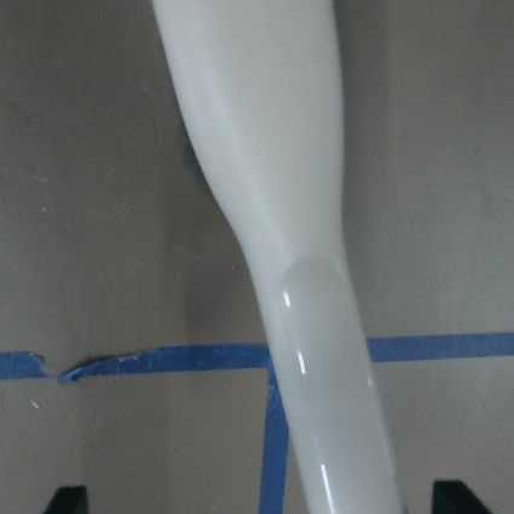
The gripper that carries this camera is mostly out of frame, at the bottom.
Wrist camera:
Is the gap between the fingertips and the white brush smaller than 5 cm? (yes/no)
no
